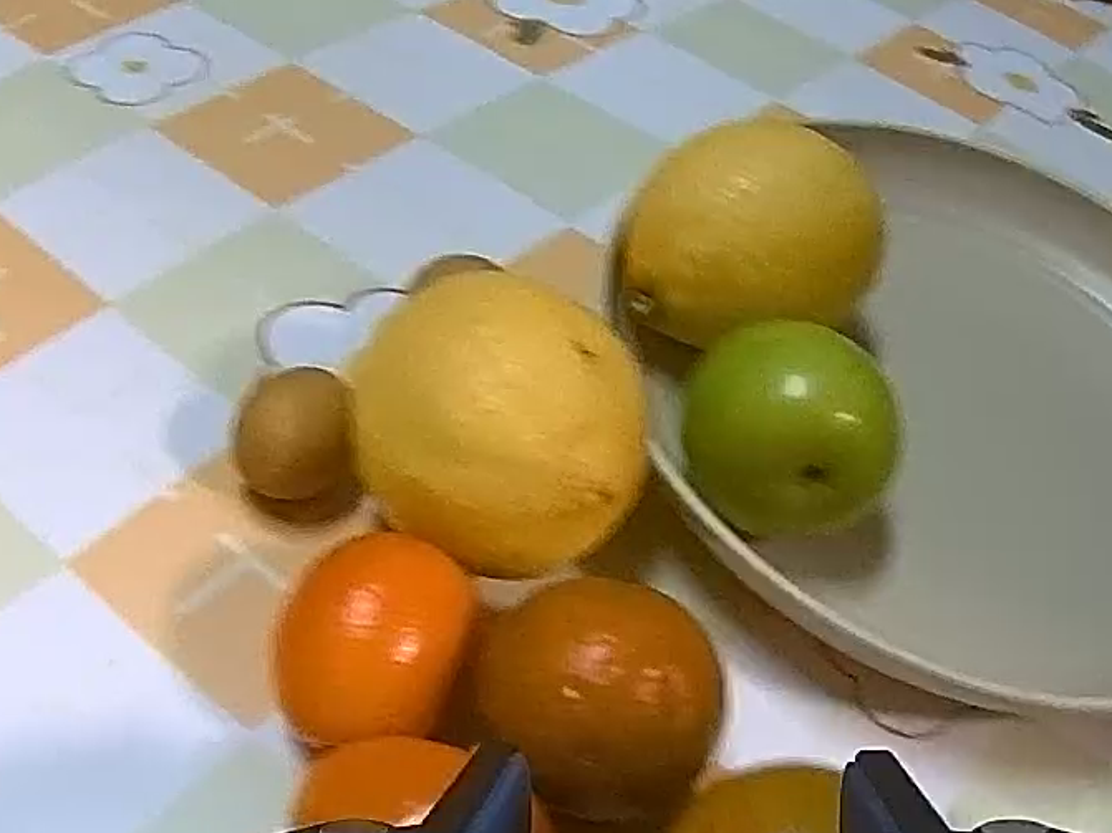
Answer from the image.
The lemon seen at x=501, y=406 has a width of 5.8 cm.
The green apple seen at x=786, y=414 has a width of 4.4 cm.
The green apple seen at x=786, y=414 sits 24.5 cm from the camera.
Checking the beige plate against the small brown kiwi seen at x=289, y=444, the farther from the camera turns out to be the beige plate.
